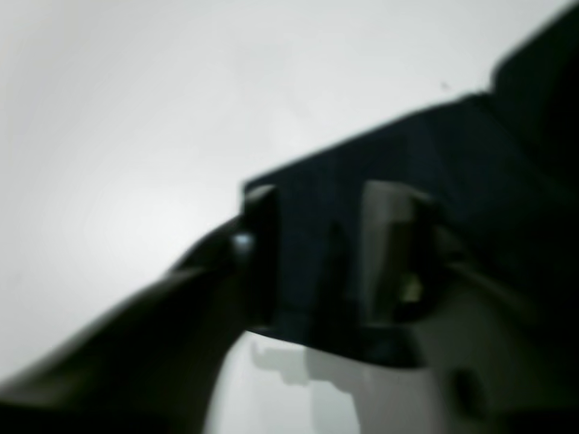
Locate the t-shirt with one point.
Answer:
[322, 241]

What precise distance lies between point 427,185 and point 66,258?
11.02 inches

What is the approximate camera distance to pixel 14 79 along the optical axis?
0.308 metres

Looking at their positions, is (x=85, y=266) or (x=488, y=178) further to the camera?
(x=85, y=266)

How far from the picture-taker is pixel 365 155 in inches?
7.14

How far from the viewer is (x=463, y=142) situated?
16.3 centimetres

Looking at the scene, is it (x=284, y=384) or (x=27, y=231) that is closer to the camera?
(x=284, y=384)

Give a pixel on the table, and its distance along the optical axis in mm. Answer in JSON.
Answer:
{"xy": [87, 151], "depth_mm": 286}

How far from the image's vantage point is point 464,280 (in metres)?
0.068

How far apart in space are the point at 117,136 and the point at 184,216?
9.1cm

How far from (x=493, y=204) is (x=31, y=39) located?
0.388 meters

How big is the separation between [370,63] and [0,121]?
0.315 meters

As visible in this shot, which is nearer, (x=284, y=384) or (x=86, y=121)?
(x=284, y=384)

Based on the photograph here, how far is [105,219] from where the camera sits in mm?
277

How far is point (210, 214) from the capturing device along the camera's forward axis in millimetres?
244

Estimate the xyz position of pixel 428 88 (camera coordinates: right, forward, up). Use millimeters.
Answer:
(79, 179, 73)

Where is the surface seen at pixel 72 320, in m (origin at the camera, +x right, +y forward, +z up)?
(-0.169, 0.276, -0.081)

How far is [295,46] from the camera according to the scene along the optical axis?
0.220 metres

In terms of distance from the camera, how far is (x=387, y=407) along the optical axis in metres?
0.179
